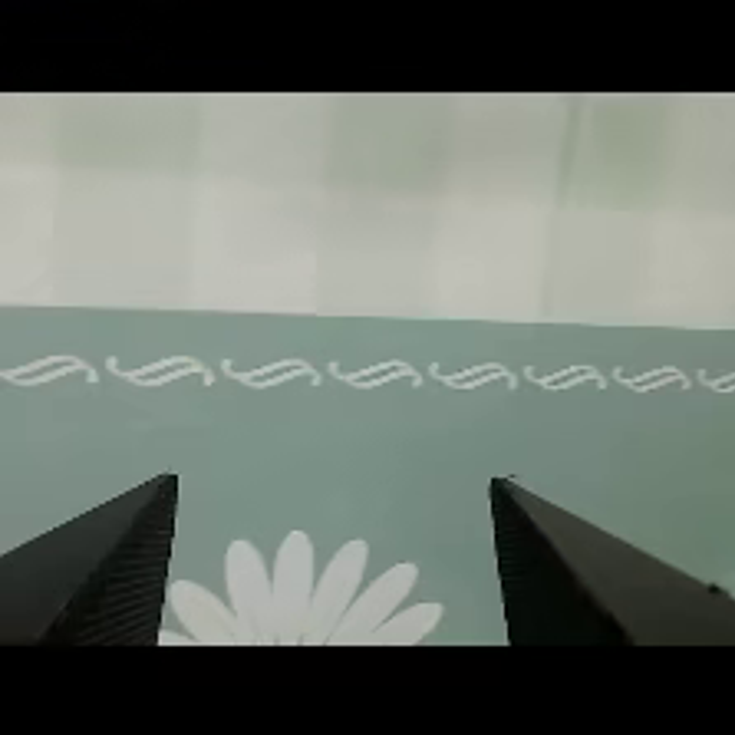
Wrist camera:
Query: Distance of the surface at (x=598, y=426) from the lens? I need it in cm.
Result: 28.6 cm
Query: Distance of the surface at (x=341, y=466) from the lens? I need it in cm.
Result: 26.2 cm
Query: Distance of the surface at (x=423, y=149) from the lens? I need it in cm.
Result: 25.2 cm
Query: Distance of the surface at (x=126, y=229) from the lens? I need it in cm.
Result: 23.3 cm
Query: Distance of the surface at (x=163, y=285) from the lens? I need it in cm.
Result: 23.8 cm
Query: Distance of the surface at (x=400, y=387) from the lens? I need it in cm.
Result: 26.4 cm
